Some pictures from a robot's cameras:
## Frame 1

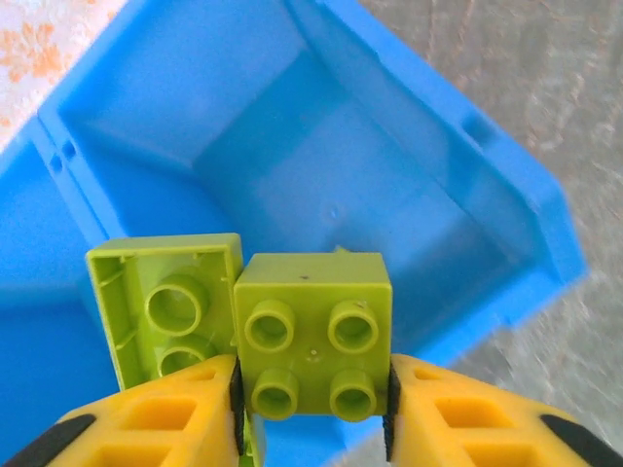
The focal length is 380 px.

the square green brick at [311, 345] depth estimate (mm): 81
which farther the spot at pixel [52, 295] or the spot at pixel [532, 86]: spot at pixel [52, 295]
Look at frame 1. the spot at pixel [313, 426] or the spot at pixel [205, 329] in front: spot at pixel [205, 329]
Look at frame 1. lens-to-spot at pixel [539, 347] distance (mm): 212
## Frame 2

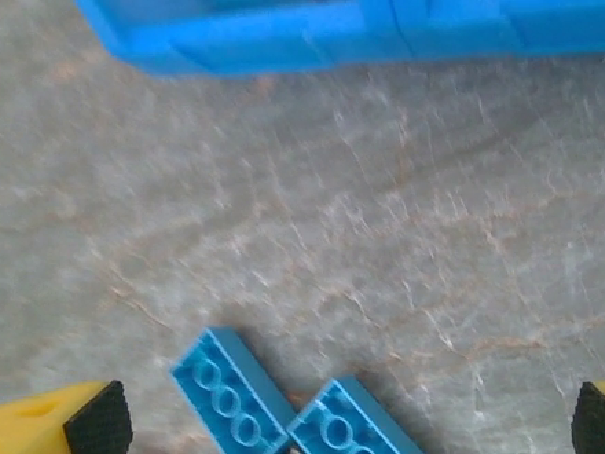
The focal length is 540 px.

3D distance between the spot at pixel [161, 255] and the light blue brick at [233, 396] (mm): 95
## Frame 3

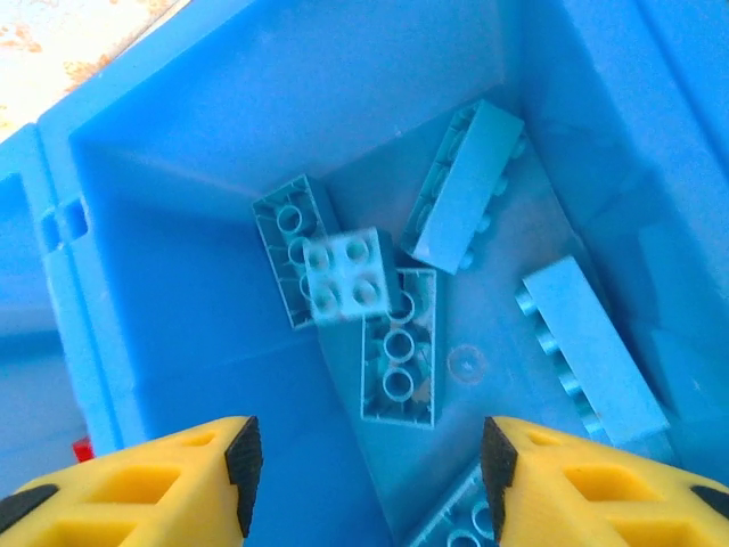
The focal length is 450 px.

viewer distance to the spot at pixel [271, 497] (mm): 149
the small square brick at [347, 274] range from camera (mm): 170
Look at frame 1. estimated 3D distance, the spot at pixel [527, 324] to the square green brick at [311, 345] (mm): 184
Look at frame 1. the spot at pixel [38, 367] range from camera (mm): 258
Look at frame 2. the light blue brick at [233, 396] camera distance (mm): 260
